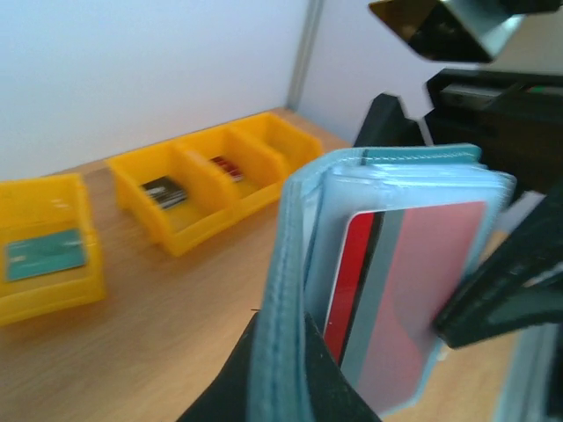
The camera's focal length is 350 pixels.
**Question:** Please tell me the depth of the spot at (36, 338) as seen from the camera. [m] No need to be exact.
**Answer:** 0.37 m

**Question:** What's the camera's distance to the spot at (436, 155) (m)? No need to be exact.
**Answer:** 0.10 m

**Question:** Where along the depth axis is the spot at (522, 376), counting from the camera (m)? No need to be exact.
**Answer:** 0.45 m

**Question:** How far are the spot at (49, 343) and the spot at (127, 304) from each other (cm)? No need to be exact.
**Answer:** 9 cm

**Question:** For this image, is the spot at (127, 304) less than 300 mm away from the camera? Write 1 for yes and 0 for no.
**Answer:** 0

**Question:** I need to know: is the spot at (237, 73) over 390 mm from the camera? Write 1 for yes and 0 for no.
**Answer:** 1

